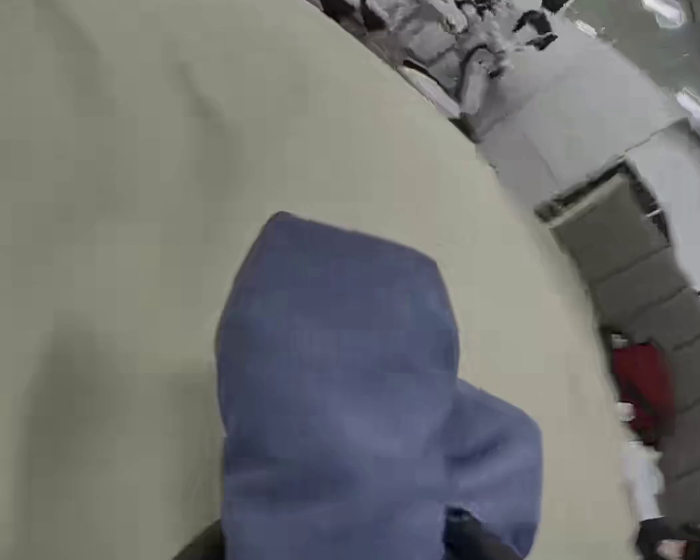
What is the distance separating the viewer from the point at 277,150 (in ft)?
0.90

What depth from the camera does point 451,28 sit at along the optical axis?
3.13m

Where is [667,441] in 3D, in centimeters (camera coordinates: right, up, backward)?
(85.4, -39.7, -70.8)

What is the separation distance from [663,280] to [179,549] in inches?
51.85

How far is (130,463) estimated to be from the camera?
0.10 metres

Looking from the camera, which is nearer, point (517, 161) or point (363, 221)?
point (363, 221)

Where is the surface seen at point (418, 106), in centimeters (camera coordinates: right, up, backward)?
(15.0, 39.0, -78.9)

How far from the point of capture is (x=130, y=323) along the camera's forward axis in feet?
0.43

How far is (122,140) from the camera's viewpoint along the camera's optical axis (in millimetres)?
177

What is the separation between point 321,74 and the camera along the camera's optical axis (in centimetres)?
46.5

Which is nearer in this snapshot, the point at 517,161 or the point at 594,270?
the point at 594,270

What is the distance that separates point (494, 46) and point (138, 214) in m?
2.57

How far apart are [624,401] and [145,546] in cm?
102.2

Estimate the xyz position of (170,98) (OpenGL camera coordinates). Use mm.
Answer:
(-120, 128, -224)

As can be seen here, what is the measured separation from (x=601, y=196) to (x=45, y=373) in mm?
1575

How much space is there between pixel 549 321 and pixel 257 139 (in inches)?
19.67

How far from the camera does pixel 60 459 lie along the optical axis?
0.09m

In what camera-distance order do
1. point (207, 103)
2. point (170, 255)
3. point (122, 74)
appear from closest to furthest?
point (170, 255), point (122, 74), point (207, 103)

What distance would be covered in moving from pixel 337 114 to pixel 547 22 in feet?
7.81

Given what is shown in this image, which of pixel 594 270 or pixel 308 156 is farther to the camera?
pixel 594 270

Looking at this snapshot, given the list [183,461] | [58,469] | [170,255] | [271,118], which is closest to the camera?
[58,469]

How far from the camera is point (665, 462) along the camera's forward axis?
2.235 feet

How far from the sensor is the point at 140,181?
17.0cm
